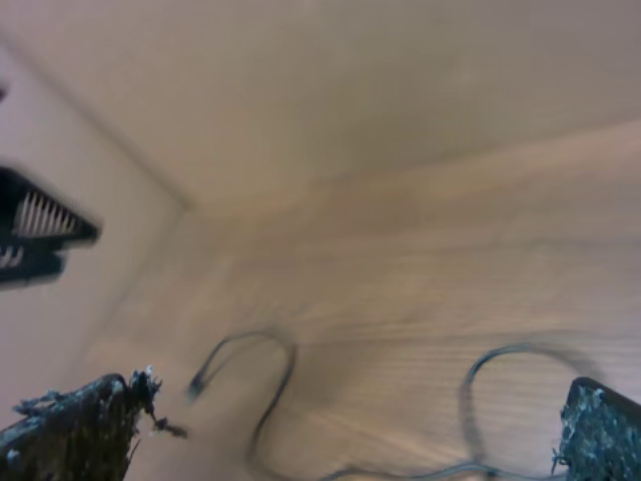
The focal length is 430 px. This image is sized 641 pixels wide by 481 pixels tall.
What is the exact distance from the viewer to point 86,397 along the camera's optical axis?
0.267ft

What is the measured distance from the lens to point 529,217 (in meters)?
0.451

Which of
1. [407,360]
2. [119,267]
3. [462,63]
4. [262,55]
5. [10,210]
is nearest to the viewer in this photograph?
[10,210]

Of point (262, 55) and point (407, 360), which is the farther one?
point (262, 55)

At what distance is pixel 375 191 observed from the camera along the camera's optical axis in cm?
66.6

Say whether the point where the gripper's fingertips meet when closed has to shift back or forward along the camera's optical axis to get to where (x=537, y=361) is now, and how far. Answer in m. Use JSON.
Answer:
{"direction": "forward", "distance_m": 0.259}

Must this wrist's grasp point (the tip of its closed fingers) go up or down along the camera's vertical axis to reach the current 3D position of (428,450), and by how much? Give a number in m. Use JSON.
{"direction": "down", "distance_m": 0.148}

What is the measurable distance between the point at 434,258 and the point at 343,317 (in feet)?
0.437

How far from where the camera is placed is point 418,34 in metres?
0.483

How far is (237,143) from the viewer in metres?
0.836

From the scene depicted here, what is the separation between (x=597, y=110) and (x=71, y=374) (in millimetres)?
1059

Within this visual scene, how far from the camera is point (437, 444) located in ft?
1.200

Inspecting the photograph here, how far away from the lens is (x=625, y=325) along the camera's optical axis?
1.068 ft

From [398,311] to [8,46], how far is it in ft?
3.220

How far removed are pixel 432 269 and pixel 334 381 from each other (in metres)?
0.168

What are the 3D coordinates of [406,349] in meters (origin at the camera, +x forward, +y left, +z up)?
(0.448, -0.091, -0.114)

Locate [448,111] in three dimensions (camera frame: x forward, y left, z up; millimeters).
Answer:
(549, -166, 167)

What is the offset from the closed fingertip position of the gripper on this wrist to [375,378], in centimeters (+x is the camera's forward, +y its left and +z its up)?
(35.4, -5.1, -11.0)

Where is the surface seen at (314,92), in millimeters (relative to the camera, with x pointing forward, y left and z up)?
(634, 7, 216)

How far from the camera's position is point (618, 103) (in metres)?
0.433

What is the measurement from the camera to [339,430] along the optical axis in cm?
43.8

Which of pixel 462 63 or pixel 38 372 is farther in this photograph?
pixel 38 372

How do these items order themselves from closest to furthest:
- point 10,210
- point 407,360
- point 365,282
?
1. point 10,210
2. point 407,360
3. point 365,282

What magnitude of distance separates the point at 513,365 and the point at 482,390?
35 millimetres

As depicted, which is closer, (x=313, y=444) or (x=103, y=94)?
(x=313, y=444)

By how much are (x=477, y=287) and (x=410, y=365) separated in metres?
0.105

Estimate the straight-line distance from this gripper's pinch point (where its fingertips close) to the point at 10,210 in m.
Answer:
0.330
